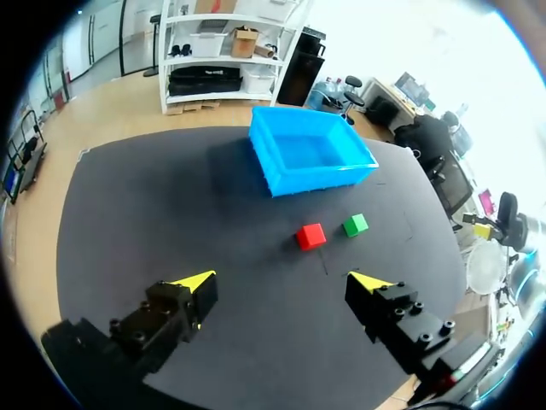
**delta depth the surface at (386, 188) vs the surface at (220, 150)?
1. 64 millimeters
2. 99 millimeters**
2

**Would you say the surface at (224, 238) or the surface at (353, 138) is farther from the camera?
1. the surface at (224, 238)
2. the surface at (353, 138)**
2

**Please verify whether the lens is less than 520 millimeters from the surface at (258, 258).
1. Yes
2. No**
1

**Find which of the surface at (174, 185) and the surface at (142, 278) lies farther from the camera.
1. the surface at (174, 185)
2. the surface at (142, 278)**
1

**Calculate the distance from the surface at (224, 238) to the surface at (220, 150).
1. 295 millimeters
2. 60 millimeters
3. 102 millimeters
4. 174 millimeters**
4

